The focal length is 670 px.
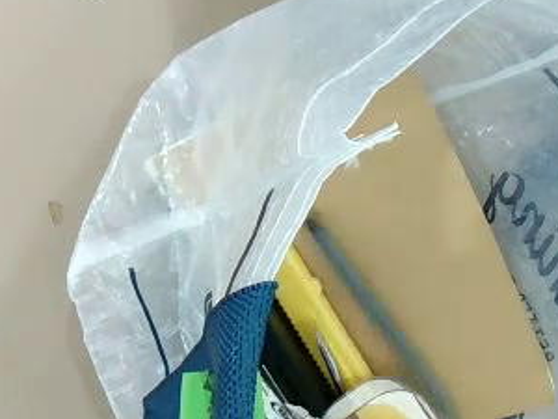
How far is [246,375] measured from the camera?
12.9 cm

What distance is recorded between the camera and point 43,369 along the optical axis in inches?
13.22

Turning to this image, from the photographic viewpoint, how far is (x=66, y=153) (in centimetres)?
36.1

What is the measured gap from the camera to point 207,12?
16.01 inches

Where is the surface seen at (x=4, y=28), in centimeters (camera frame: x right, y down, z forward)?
(-15.8, -10.7, 35.9)

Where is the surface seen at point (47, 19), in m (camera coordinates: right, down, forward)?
(-0.135, -0.113, 0.370)

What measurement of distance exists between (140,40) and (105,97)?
43mm

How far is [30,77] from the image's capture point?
1.184 feet

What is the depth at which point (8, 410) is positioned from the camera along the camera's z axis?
325 millimetres

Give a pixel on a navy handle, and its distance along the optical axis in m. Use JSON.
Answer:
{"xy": [229, 360], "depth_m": 0.131}

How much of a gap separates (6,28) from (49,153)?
0.080m

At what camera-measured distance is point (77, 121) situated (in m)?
0.366

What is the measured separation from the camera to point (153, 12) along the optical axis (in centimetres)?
39.4
